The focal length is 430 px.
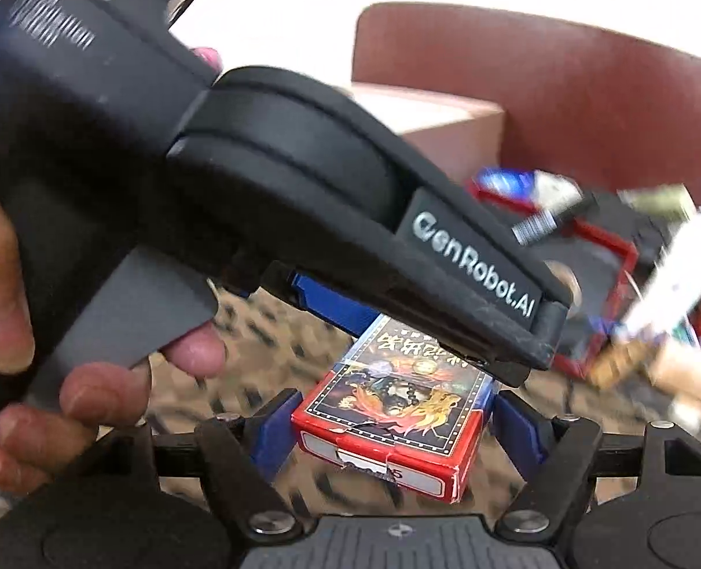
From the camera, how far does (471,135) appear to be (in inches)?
17.71

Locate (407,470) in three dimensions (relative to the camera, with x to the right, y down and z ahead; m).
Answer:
(0.014, 0.048, 0.104)

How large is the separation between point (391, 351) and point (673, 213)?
0.328 metres

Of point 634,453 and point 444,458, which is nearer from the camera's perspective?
point 634,453

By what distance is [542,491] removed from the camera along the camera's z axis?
0.062 metres

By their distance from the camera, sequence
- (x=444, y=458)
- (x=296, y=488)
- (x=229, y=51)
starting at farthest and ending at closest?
(x=229, y=51) > (x=296, y=488) > (x=444, y=458)

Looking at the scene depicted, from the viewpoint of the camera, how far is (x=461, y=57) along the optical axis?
50.6 cm

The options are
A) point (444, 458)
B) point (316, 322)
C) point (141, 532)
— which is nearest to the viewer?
point (141, 532)

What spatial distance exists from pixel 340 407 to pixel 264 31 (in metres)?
0.778

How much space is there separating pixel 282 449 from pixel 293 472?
3.62 inches

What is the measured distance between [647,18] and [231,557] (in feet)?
1.946

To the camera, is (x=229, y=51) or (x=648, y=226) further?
(x=229, y=51)

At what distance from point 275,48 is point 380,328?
0.716 m

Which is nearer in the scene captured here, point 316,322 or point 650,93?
point 316,322

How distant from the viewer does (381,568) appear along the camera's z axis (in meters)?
0.047

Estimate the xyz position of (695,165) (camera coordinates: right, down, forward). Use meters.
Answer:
(0.395, -0.144, 0.373)

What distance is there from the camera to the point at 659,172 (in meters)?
0.407

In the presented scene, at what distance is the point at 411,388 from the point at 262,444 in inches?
1.95

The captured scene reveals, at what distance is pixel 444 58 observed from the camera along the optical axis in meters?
0.520

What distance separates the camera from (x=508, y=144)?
1.701 feet

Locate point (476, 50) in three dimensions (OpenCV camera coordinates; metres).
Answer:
(0.155, -0.307, 0.490)

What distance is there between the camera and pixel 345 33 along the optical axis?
1.996 feet

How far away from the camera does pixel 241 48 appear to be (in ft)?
2.444
